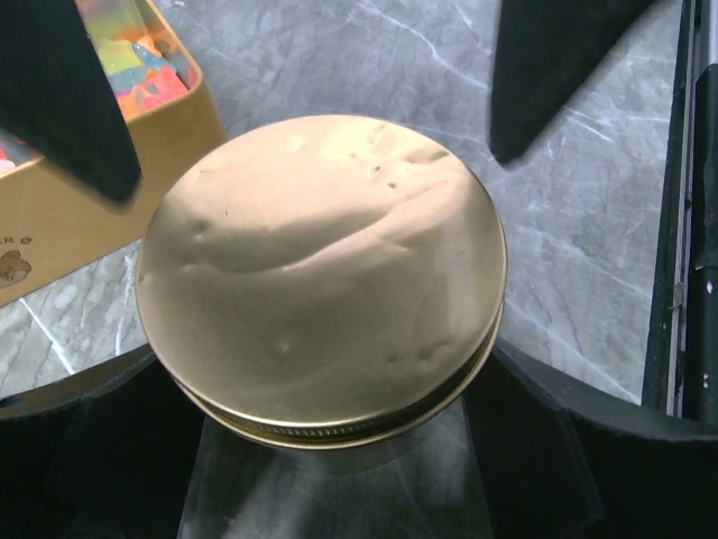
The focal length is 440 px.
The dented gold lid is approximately 0.076 m in width.
